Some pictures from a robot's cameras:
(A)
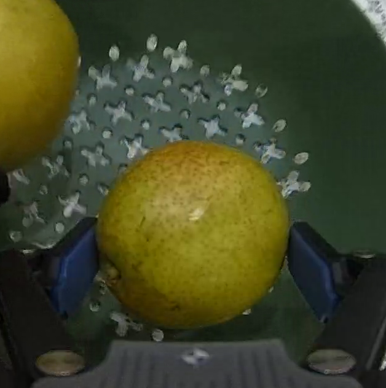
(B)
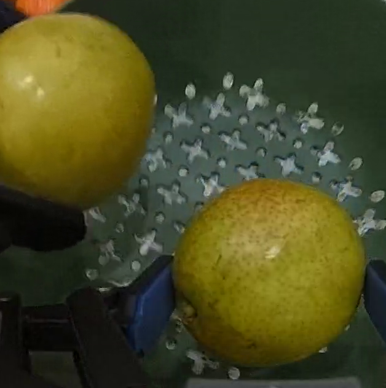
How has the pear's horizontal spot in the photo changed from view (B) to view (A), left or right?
left
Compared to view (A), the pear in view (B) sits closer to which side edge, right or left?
right
